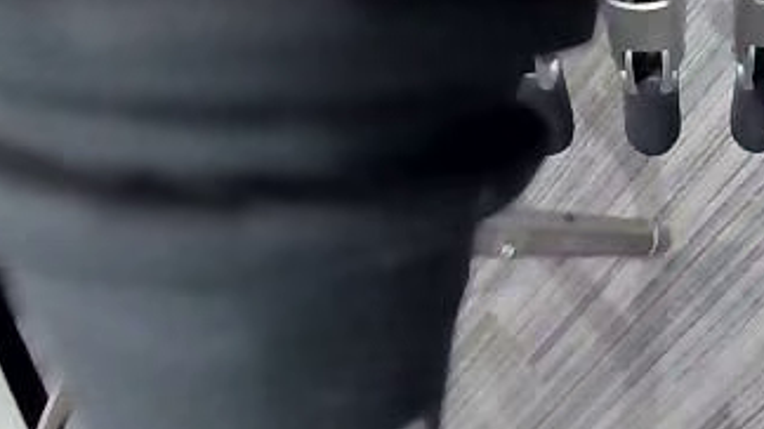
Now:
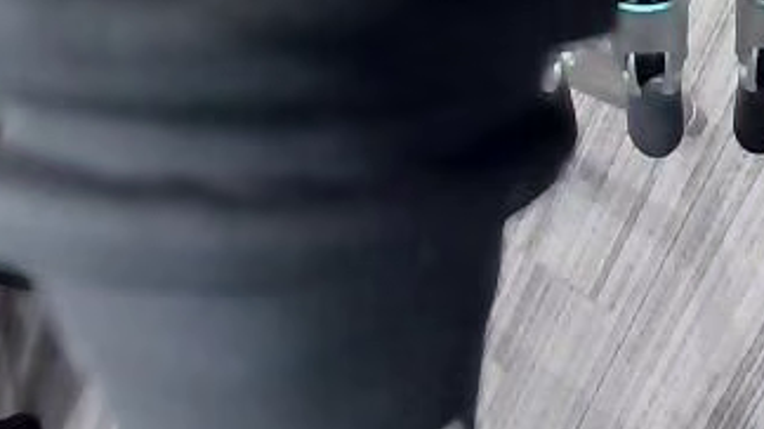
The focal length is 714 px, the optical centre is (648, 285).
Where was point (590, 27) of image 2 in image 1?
on the gripper
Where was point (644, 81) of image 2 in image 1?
on the gripper
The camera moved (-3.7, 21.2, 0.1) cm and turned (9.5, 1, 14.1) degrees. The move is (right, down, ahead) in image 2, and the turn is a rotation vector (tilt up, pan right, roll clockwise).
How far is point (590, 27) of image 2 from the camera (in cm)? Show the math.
In image 1: it moves with the camera, so can't triangulate
Estimated depth ≈ 6.2 cm
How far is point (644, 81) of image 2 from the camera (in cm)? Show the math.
In image 1: it moves with the camera, so can't triangulate
Estimated depth ≈ 15.5 cm
